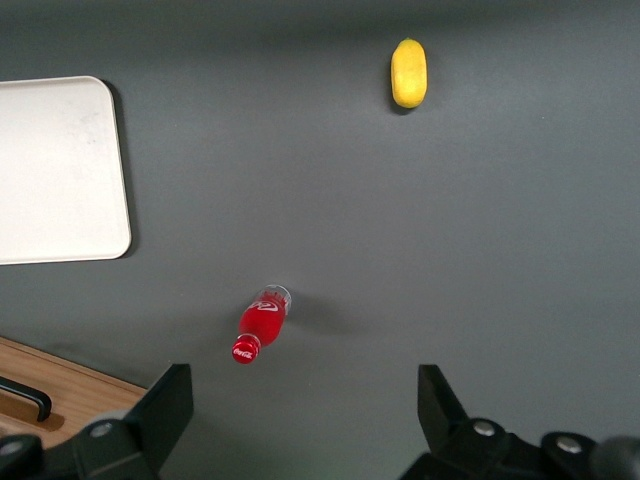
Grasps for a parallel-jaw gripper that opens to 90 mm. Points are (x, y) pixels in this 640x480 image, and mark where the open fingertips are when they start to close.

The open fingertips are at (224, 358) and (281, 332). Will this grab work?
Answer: Yes

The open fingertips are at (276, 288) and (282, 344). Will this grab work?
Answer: No

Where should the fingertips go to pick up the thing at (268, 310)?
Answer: [[227, 327], [277, 342]]

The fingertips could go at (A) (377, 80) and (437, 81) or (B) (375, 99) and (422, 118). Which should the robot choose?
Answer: A

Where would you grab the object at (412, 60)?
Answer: [[384, 73], [430, 72]]

